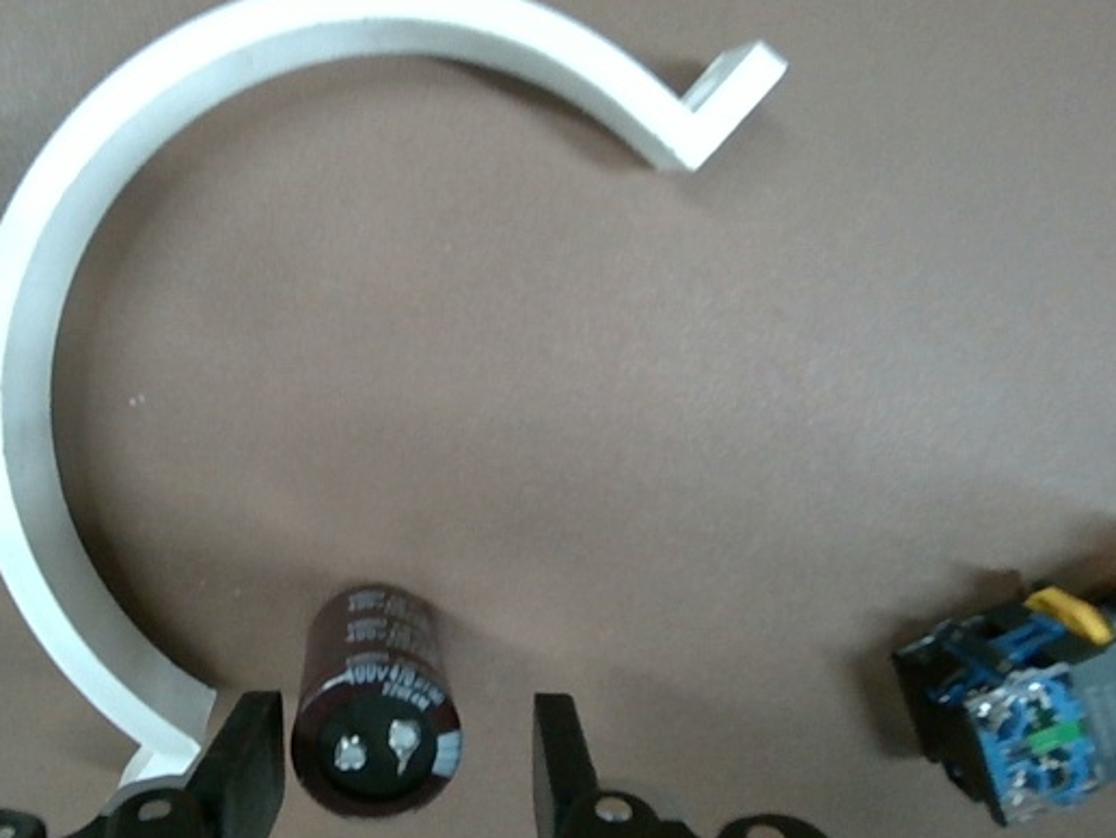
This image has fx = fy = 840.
Q1. Any idea how wide the capacitor at (380, 703) is?
A1. Approx. 1.1 in

Q2. What distance separates the white C-shaped strip at (42, 357) from the camera?
A2. Approx. 6.2 in

Q3. depth from camera for the capacitor at (380, 703)
A3. Approx. 5.5 in

